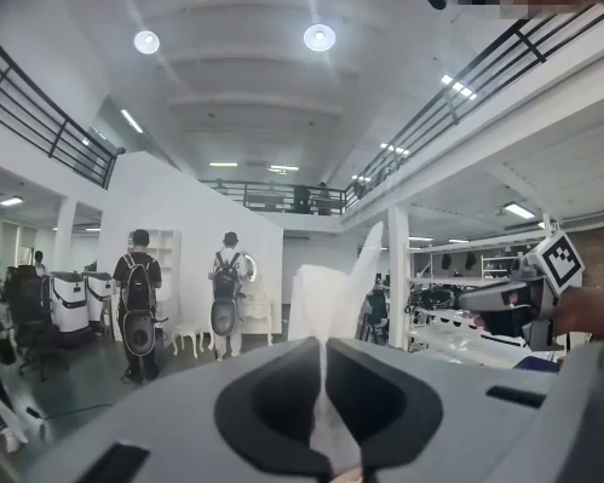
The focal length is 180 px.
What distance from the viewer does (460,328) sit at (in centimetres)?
196.5

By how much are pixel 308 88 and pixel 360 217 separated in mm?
3911

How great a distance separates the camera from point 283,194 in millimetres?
5460

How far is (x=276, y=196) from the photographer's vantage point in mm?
5350

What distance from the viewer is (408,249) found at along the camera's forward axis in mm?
2579

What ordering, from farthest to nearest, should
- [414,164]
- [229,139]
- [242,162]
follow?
[242,162]
[229,139]
[414,164]

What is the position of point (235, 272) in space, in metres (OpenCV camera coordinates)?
(-0.884, 0.410, 2.340)

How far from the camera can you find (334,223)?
207.57 inches

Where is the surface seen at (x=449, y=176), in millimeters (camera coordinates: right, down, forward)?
(1722, -804, 1695)

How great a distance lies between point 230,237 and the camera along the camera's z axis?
249.6 cm

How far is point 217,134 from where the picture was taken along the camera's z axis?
19.527 ft

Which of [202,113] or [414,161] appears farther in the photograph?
[202,113]

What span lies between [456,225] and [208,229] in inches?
243.24

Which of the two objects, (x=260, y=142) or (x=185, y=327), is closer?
(x=185, y=327)

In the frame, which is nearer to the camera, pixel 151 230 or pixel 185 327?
pixel 185 327

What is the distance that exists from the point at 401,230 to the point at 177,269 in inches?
154.77

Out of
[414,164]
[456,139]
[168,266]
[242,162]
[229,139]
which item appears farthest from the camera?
[242,162]

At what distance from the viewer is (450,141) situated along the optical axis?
1523 mm

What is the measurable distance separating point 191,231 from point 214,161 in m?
5.60

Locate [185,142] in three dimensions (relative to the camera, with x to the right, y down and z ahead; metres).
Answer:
(-4.407, -3.724, 5.887)

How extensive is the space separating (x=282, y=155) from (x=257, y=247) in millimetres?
5250

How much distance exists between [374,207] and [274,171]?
20.237 ft

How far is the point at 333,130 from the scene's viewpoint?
18.467ft
